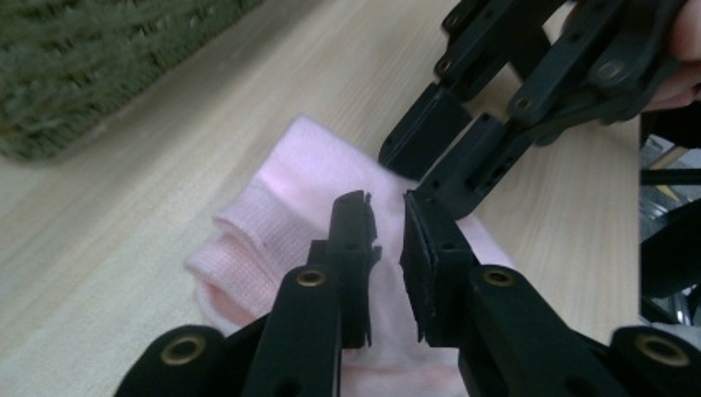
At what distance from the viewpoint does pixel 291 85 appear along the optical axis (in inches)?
6.51

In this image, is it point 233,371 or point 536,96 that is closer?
point 233,371

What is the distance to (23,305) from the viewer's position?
0.10m

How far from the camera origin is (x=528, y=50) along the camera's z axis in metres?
0.14

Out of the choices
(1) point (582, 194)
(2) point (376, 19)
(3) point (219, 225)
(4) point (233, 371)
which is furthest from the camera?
(2) point (376, 19)

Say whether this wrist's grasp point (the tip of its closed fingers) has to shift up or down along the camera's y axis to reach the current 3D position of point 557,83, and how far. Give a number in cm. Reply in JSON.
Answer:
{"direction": "up", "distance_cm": 4.2}

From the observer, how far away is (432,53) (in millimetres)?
205

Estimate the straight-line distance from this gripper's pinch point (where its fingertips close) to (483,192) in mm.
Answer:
34

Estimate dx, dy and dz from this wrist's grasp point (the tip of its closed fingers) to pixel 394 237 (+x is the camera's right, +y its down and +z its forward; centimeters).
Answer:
(0.5, 0.5, 0.7)

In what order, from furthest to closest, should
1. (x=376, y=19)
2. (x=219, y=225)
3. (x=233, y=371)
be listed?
(x=376, y=19)
(x=219, y=225)
(x=233, y=371)

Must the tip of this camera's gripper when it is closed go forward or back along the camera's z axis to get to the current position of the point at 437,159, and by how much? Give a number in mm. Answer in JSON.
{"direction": "forward", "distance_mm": 34}

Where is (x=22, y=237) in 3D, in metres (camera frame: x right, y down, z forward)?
(-0.099, 0.012, 0.108)

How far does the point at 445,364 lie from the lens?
0.329ft

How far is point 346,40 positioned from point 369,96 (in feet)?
0.13

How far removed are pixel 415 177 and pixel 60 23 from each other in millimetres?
124

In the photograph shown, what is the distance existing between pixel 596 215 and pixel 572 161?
33 millimetres

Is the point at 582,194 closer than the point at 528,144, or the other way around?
the point at 528,144

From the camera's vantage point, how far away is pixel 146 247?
115 mm

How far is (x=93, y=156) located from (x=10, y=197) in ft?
0.08

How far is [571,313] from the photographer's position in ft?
0.48

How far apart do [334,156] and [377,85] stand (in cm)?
7.1

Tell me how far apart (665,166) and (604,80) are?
5.074 feet

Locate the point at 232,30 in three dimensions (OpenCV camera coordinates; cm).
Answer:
(-5.7, -8.1, 17.1)

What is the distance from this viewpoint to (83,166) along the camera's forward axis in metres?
0.12

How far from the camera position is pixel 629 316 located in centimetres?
15.3

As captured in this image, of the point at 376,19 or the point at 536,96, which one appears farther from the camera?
the point at 376,19

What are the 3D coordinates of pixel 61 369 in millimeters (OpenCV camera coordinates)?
(-77, 46, 95)
